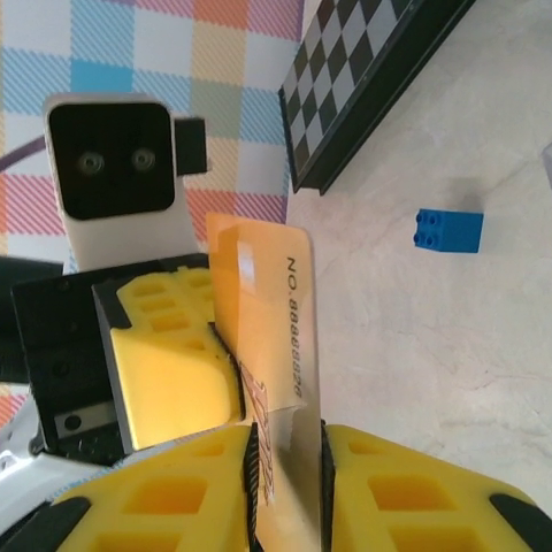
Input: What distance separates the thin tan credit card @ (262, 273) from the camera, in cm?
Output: 8.5 cm.
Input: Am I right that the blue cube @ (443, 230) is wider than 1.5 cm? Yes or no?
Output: Yes.
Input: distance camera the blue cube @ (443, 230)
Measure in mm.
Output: 343 mm.
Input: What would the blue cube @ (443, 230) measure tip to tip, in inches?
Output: 1.9 in.
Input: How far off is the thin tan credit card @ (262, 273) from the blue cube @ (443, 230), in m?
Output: 0.290 m.
